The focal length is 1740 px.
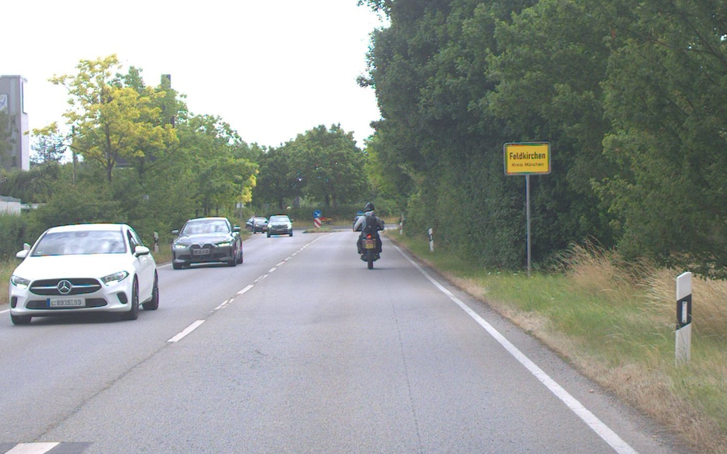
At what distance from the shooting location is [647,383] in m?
14.5

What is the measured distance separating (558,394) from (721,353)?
2.41 metres

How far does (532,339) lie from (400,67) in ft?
80.6

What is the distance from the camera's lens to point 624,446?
36.3 ft

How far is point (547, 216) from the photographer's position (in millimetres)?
38290

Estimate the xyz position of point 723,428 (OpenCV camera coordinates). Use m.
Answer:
(2.32, 1.29, 11.18)

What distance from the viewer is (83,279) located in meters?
25.0

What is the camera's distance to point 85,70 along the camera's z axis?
60.6 metres

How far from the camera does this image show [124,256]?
25702 millimetres

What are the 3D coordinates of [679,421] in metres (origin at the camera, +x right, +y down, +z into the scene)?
(2.22, 1.36, 12.22)

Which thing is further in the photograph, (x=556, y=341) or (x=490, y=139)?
(x=490, y=139)

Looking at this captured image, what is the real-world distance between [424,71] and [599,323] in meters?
20.6

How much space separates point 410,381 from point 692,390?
312 centimetres

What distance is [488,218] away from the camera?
149ft

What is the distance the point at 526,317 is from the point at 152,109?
123 feet

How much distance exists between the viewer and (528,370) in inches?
643

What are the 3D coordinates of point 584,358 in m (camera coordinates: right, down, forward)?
(2.21, 1.30, 17.31)

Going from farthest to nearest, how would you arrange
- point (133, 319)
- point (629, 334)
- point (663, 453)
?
point (133, 319), point (629, 334), point (663, 453)

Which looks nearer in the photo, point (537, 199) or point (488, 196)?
point (537, 199)

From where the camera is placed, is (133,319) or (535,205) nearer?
(133,319)

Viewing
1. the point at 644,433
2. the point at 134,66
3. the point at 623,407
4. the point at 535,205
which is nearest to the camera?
the point at 644,433

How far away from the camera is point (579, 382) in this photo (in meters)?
15.2

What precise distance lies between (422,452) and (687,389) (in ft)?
9.73
